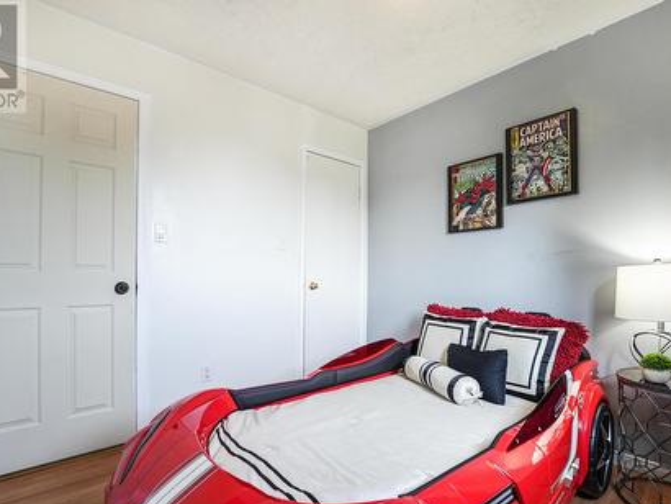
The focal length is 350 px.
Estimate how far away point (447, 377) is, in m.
1.70
